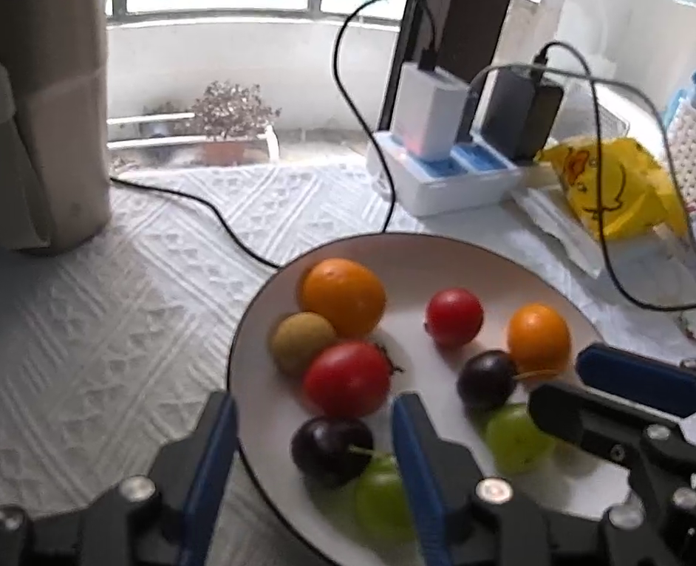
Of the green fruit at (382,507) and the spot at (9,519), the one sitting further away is the green fruit at (382,507).
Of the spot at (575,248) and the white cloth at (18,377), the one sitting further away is the spot at (575,248).
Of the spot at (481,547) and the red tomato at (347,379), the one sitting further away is the red tomato at (347,379).
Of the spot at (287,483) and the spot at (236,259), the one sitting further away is the spot at (236,259).
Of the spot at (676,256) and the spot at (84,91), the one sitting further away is the spot at (676,256).
